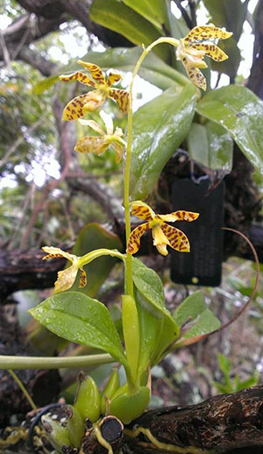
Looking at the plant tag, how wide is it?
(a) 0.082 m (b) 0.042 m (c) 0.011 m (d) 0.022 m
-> (b)
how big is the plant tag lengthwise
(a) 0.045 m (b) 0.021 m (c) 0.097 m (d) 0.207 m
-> (c)
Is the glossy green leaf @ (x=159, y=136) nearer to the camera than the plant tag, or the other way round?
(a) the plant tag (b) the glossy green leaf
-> (b)
